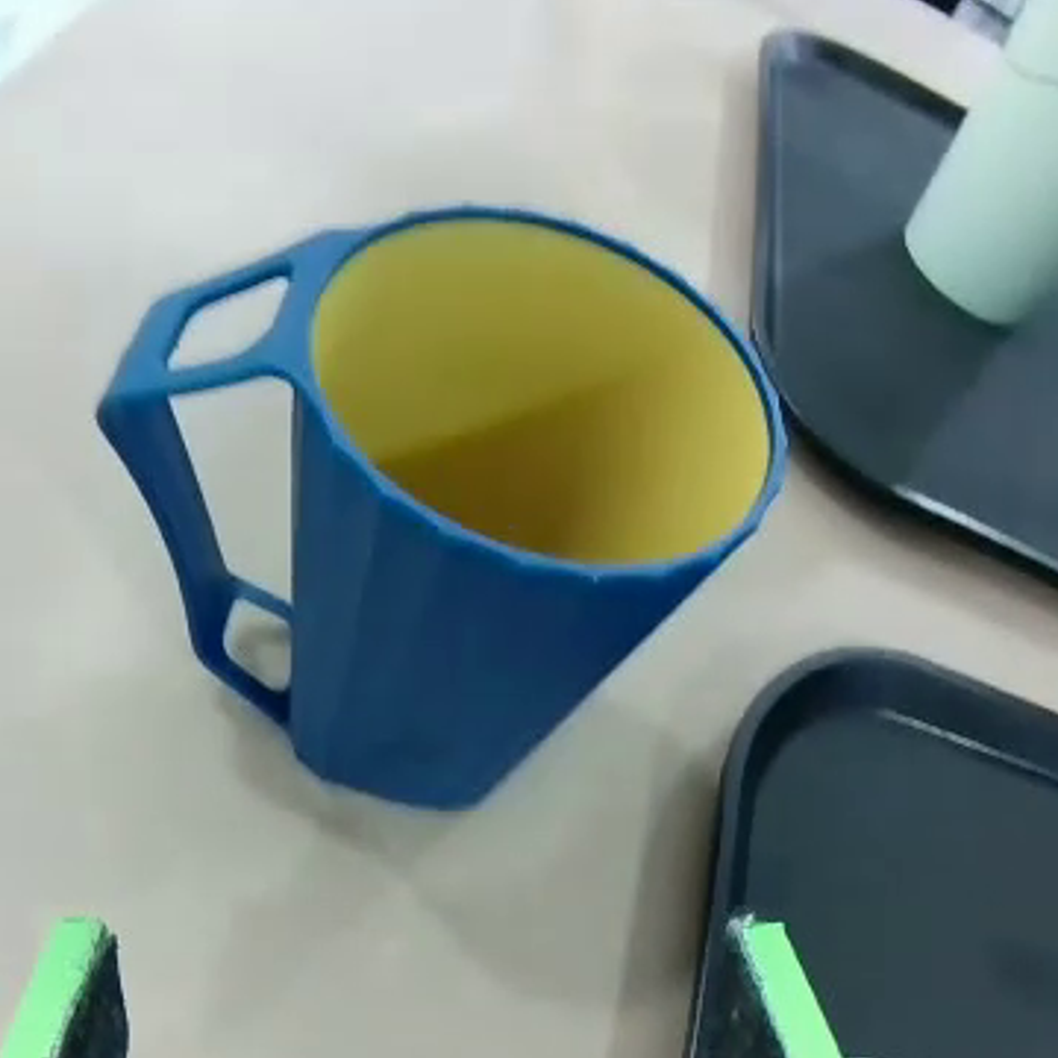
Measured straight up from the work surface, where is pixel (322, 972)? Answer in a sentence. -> It's 0 millimetres up.
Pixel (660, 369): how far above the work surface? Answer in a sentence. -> Its height is 102 millimetres.
